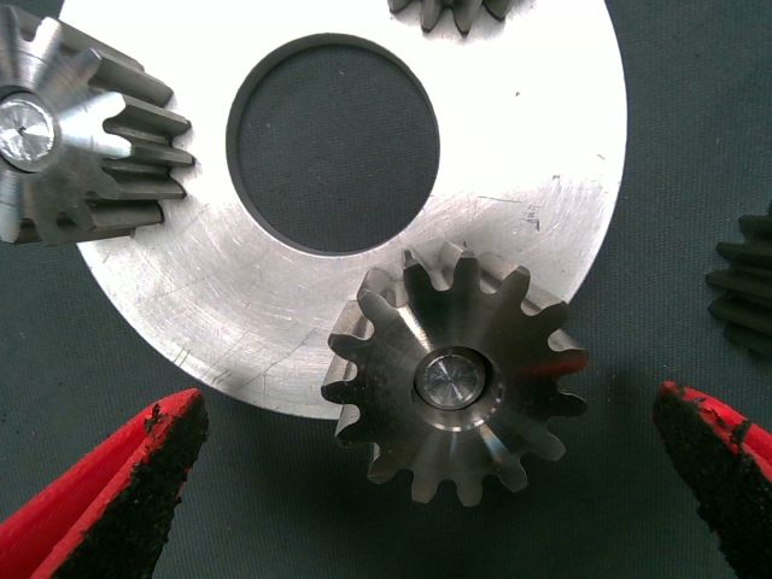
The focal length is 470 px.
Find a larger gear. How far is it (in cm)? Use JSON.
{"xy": [454, 381], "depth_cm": 9.4}
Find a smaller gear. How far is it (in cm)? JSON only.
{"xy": [746, 297], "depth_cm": 11.6}
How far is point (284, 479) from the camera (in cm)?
13.8
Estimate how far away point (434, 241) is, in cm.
11.6
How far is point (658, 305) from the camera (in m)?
0.13
